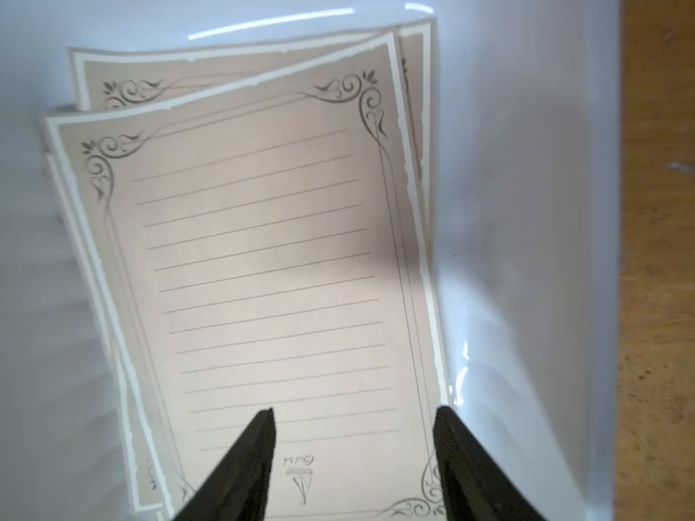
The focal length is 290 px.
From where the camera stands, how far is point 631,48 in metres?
0.133

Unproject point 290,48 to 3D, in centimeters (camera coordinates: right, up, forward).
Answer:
(-2.8, 9.6, 14.1)

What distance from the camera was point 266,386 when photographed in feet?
0.561

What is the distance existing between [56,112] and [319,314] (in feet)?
0.509

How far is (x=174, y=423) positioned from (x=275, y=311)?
94 mm

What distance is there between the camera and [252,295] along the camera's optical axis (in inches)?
6.44

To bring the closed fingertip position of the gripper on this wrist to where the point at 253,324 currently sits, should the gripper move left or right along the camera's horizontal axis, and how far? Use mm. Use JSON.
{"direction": "left", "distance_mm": 54}

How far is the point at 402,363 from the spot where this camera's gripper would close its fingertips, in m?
0.072

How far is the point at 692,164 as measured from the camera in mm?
137

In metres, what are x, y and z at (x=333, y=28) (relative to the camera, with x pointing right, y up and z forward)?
(-0.006, 0.102, 0.136)

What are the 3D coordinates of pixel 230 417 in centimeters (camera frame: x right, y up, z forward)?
(-7.1, -8.9, 17.7)

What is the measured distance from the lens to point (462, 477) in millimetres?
73

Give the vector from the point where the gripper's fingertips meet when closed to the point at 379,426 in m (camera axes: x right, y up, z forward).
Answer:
(0.018, -0.038, 0.071)

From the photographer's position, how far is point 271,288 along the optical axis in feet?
0.532

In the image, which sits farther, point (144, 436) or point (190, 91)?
point (144, 436)

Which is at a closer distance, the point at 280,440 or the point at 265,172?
the point at 265,172

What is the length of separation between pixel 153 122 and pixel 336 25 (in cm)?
10.5

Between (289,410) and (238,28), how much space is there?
0.189 meters

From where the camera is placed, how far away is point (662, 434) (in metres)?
0.154

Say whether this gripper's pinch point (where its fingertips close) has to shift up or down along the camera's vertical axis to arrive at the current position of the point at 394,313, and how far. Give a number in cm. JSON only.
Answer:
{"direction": "up", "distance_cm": 2.3}

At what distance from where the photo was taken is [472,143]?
0.140 metres

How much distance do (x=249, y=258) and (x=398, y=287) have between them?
0.271 ft

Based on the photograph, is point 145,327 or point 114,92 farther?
point 145,327

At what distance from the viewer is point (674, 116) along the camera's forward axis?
0.135 m

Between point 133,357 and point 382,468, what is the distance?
0.156m
